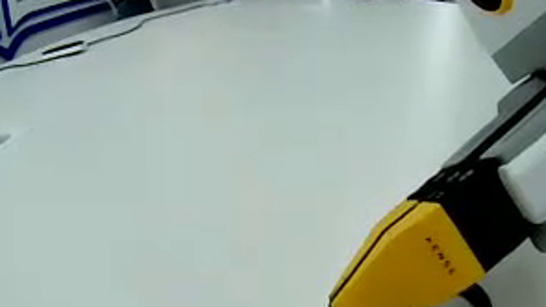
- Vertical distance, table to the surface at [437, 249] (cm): 6.8
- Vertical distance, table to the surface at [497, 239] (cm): 7.2
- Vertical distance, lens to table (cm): 14.2
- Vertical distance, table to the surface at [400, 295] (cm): 5.4
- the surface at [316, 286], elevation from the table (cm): 0.0
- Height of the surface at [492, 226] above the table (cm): 7.5
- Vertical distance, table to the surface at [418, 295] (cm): 5.5
